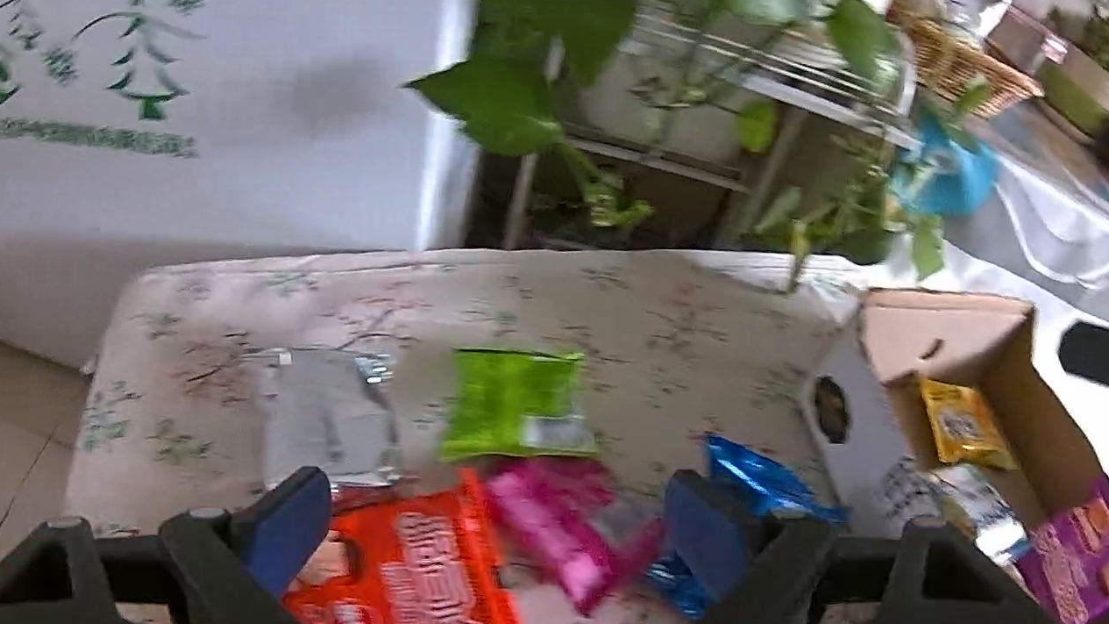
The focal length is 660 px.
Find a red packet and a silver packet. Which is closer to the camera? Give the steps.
Red packet: at (401, 579), depth ≈ 23.8 cm
Silver packet: at (323, 401), depth ≈ 29.2 cm
Compare the depths: 23.8 < 29.2
Closer to the camera: red packet
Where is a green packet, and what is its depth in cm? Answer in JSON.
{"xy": [514, 405], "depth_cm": 31.6}
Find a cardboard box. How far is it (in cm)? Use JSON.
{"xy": [864, 413], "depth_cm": 30.5}
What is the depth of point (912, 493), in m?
0.264
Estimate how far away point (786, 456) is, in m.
0.346
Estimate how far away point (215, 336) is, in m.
0.346
